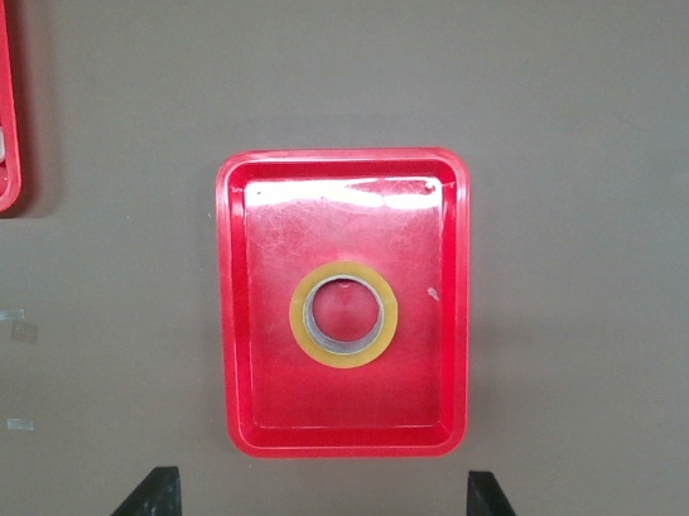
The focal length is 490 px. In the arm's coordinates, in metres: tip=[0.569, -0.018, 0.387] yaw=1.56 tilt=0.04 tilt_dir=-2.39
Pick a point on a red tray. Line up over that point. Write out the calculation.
Red tray: at (370, 223)
Going straight down, the gripper lands at: (356, 326)
Gap right in the picture ~ 0.017 m
Gap up in the picture ~ 0.114 m
Picture right, in the arm's axes = (cos(yaw), sin(yaw)) = (cos(1.56), sin(1.56)) = (0.011, 1.000)
Picture up, in the arm's axes = (-sin(yaw), cos(yaw)) = (-1.000, 0.011)
Move = gap right * picture right + gap up * picture up = 0.017 * (0.011, 1.000) + 0.114 * (-1.000, 0.011) = (-0.114, 0.018) m
Goal = tip + move = (0.569, -0.018) + (-0.114, 0.018) = (0.455, 0.000) m
Length of the move = sqrt((-0.114)**2 + 0.018**2) = 0.115 m
Lined up to begin with (within 0.02 m)? 0.115 >= 0.02, so no
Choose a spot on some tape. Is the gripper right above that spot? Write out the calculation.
Tape: at (338, 353)
Going straight down, the gripper lands at: (356, 326)
Gap right in the picture ~ -0.018 m
Gap up in the picture ~ -0.022 m
Picture right, in the arm's axes = (cos(yaw), sin(yaw)) = (cos(1.56), sin(1.56)) = (0.011, 1.000)
Picture up, in the arm's axes = (-sin(yaw), cos(yaw)) = (-1.000, 0.011)
Move = gap right * picture right + gap up * picture up = -0.018 * (0.011, 1.000) + (-0.022) * (-1.000, 0.011) = (0.022, -0.018) m
Goal = tip + move = (0.569, -0.018) + (0.022, -0.018) = (0.591, -0.036) m
Length of the move = sqrt(0.022**2 + (-0.018)**2) = 0.028 m
Lined up (within 0.02 m)? 0.028 >= 0.02, so no
